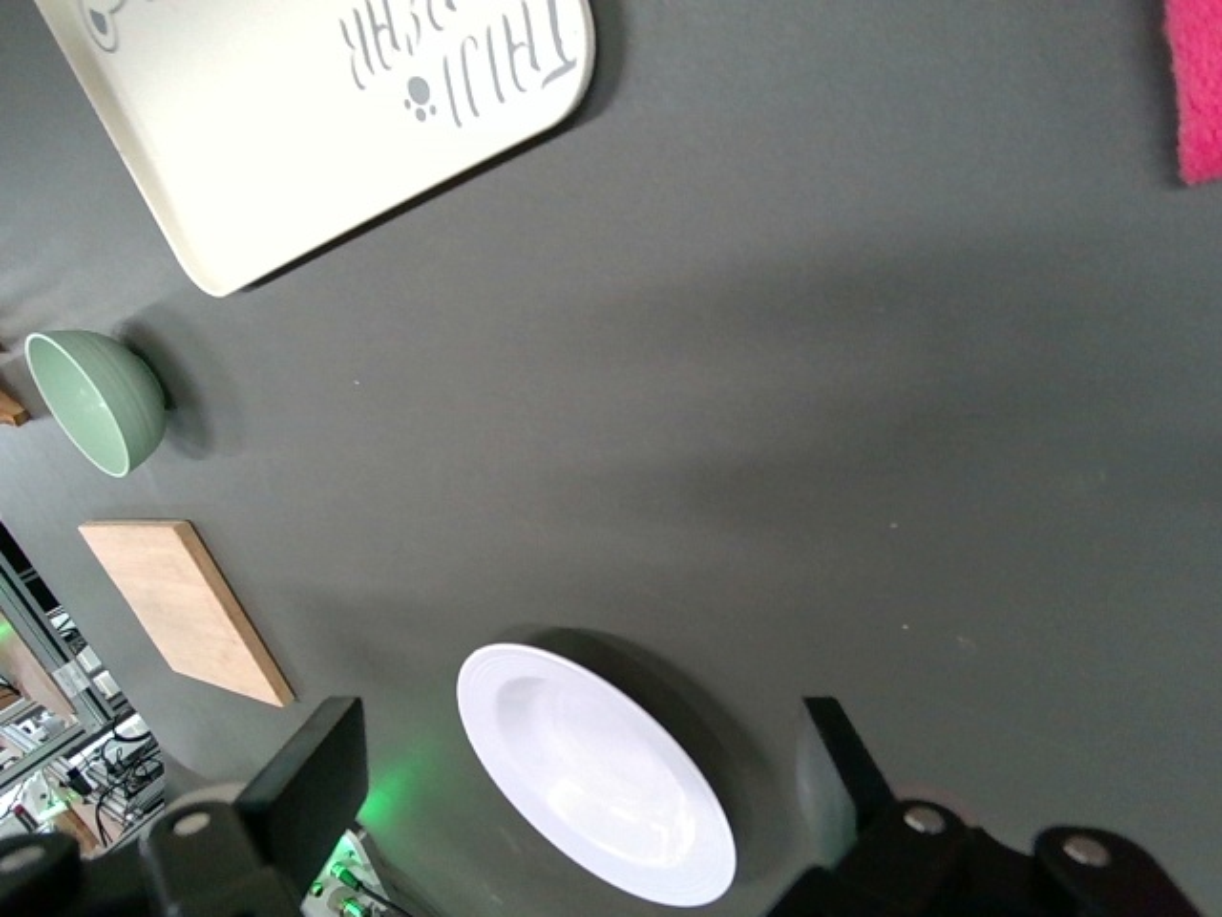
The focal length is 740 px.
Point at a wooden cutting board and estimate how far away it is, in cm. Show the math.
Pixel: (159, 562)
Edges: (131, 522), (248, 697)
Size in the image = √((248 - 131)² + (697 - 522)²) = 211 px
Real size ≈ 25.2 cm
Depth = focal length × real size / size in the image = 740 × 25.2 / 211 = 88.4 cm
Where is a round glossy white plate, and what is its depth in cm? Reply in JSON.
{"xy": [583, 763], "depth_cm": 52.9}
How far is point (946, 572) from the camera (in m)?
0.30
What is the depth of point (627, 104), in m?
0.29
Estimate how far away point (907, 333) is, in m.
0.27
